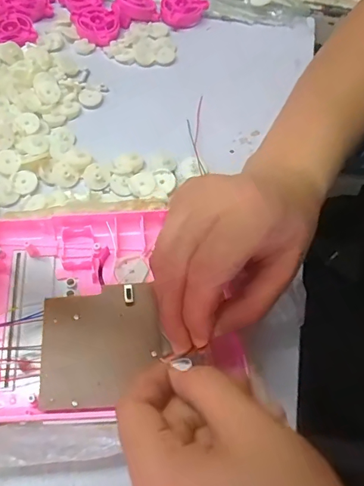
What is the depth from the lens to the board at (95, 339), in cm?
25.8
